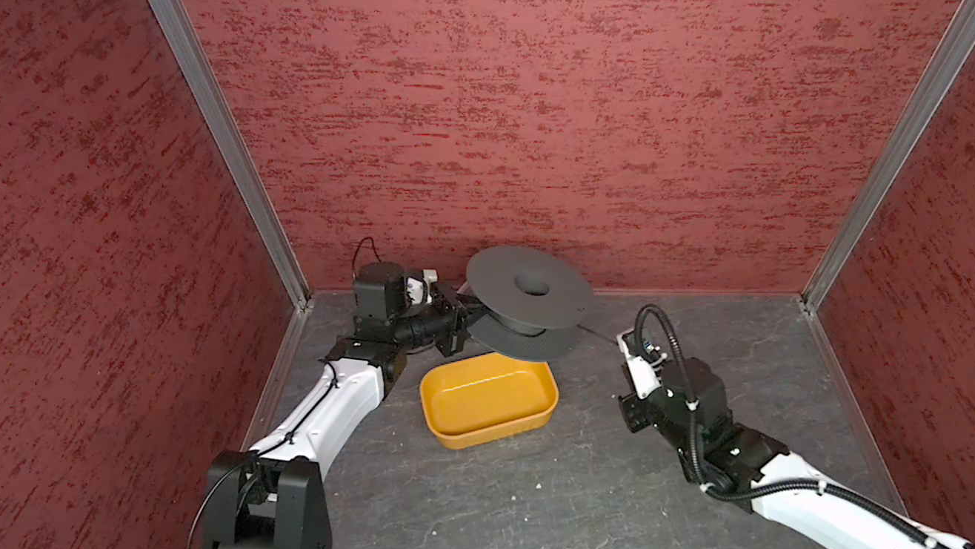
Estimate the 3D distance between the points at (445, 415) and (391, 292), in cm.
41.5
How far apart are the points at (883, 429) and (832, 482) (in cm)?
62.4
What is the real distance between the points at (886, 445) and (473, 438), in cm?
78.4
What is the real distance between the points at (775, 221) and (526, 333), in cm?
63.0
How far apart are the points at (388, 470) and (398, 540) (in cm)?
13.0
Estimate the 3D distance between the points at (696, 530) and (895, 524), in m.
0.447
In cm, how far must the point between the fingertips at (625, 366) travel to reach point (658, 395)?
12.2
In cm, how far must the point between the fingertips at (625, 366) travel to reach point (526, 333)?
16.0
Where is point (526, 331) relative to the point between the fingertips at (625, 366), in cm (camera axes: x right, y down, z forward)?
-15.2, -5.4, 0.2
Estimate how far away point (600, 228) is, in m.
1.129
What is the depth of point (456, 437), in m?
0.939
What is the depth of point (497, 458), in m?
0.978
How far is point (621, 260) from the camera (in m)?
1.194
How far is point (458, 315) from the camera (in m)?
0.770
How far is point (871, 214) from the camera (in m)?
1.062
